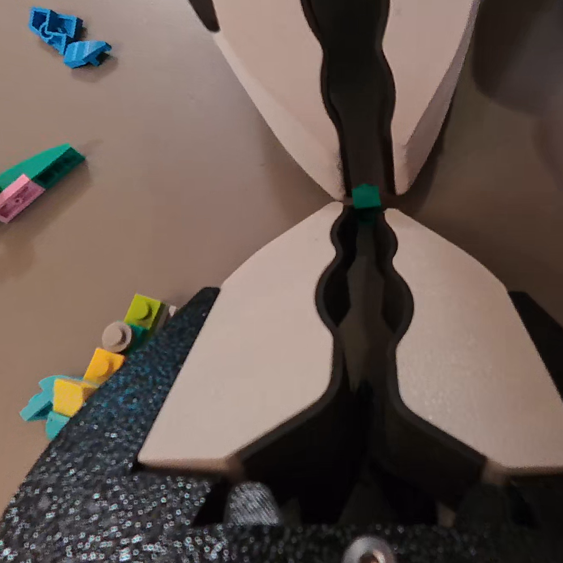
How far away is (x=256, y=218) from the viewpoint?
0.153 m

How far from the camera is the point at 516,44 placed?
14.8cm

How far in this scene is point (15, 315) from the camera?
0.525 feet

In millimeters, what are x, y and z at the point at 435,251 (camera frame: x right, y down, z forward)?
(37, -8, 102)

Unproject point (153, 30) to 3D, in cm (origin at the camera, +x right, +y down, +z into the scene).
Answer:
(-4.5, -9.5, 17.6)

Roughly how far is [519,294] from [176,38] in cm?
15.4

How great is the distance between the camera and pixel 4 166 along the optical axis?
173 mm

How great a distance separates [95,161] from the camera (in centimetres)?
16.8

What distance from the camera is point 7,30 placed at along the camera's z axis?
0.611ft

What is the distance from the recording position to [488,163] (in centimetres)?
14.2

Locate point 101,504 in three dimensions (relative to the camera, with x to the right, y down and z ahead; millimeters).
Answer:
(-22, 28, 66)

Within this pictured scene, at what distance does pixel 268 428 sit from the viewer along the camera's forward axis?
0.071m

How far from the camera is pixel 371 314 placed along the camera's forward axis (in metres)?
0.139
